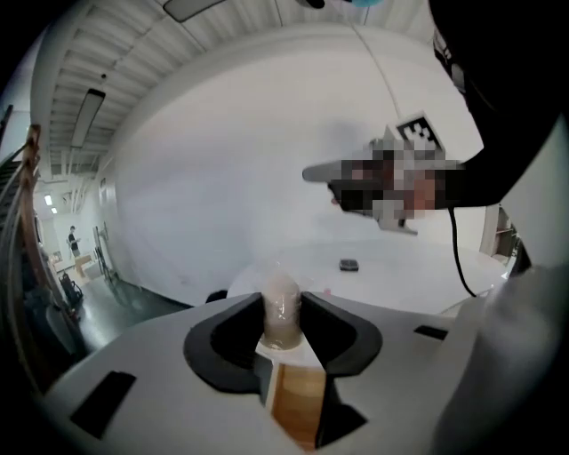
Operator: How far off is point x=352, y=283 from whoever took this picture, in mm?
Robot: 404 mm
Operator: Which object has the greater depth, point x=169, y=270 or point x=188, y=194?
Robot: Point x=169, y=270
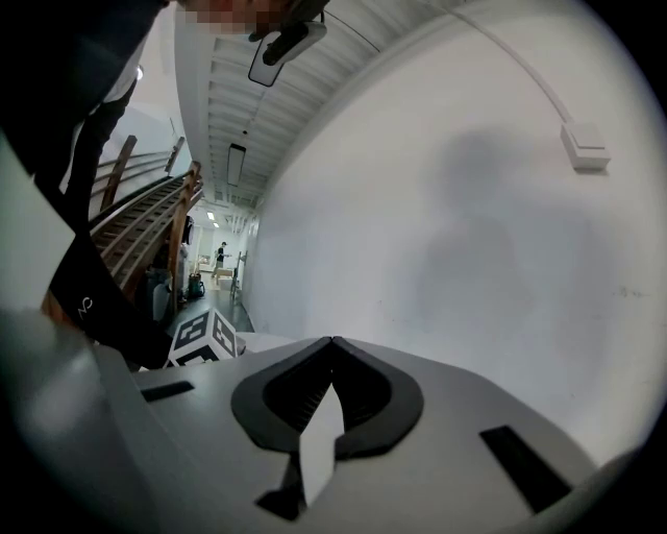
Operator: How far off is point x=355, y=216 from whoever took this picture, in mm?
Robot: 600 mm
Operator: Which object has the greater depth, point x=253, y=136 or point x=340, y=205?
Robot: Point x=253, y=136
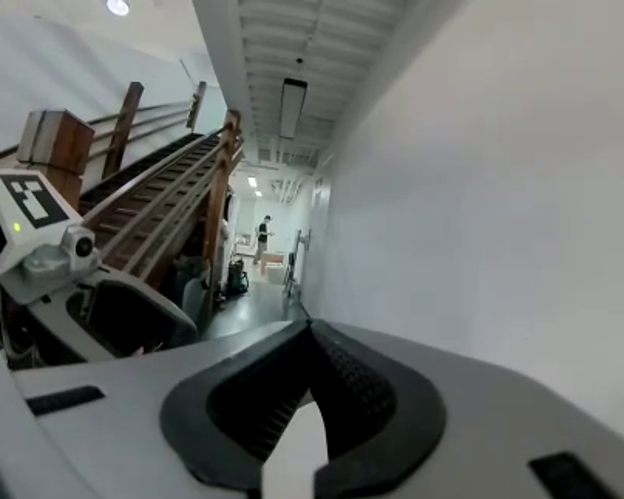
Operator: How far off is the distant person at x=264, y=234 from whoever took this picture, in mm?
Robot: 4173 mm
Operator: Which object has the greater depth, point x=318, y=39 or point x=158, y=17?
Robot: Point x=158, y=17
